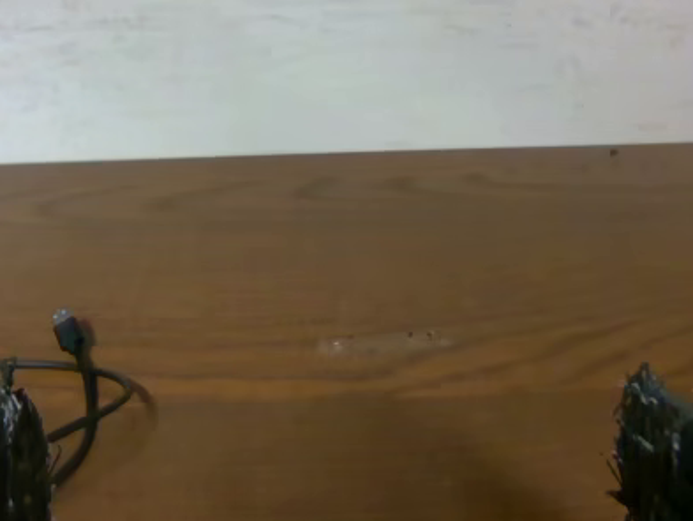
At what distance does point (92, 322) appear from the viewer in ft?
1.244

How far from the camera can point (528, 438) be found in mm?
302

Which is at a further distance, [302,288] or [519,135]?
[519,135]

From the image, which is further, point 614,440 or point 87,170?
point 87,170

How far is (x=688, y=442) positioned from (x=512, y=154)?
21.80 inches

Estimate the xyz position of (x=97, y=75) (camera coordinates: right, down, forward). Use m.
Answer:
(-0.247, -0.184, 0.550)

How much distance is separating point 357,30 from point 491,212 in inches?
8.69

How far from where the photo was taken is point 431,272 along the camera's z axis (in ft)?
1.391

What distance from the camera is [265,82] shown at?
568mm

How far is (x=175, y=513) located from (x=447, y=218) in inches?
12.55

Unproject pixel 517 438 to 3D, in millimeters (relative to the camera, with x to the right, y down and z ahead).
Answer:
(88, 92, 302)

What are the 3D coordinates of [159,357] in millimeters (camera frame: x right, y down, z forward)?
(-116, 60, 352)

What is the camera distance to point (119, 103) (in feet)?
1.859

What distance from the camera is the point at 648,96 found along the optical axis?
0.611 metres

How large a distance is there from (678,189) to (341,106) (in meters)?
0.328

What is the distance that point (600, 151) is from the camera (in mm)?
607

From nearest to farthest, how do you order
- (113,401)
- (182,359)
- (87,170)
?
(113,401), (182,359), (87,170)

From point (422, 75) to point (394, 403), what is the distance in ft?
1.226

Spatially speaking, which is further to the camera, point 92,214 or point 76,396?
point 92,214

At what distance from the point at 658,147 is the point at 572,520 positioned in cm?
47.9

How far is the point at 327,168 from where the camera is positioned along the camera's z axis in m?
0.577

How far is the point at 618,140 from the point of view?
2.079 ft

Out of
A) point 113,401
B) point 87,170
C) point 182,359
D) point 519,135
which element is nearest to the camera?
point 113,401
